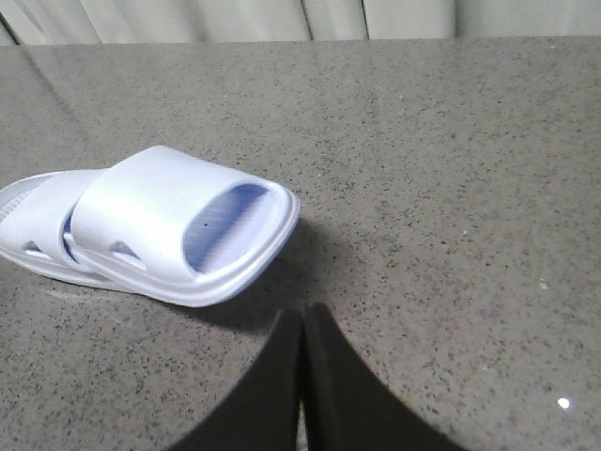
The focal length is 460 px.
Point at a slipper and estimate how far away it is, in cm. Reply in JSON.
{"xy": [174, 227], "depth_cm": 24.6}
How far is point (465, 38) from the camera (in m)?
0.479
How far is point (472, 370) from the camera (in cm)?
24.2
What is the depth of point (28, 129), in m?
0.576
